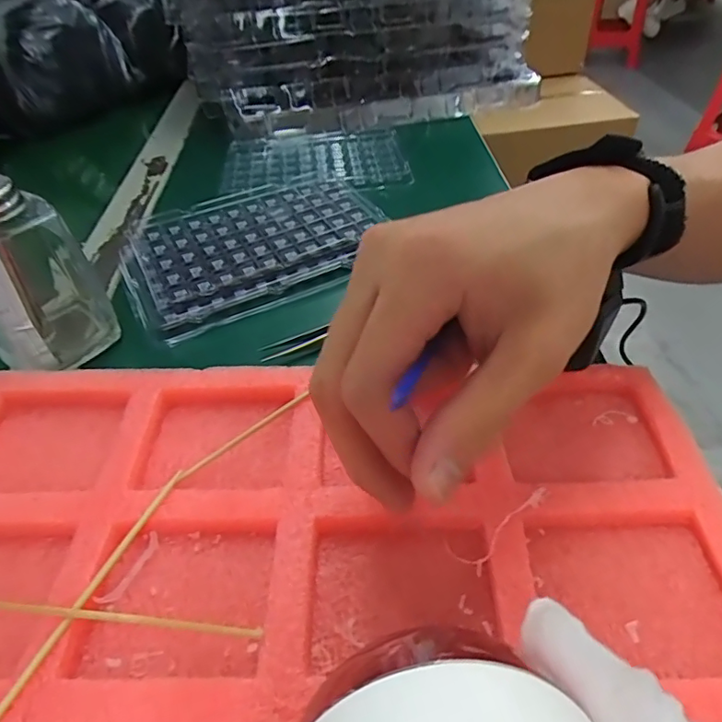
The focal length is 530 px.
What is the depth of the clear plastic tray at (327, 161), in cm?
48.2
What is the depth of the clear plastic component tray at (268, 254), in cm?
37.9
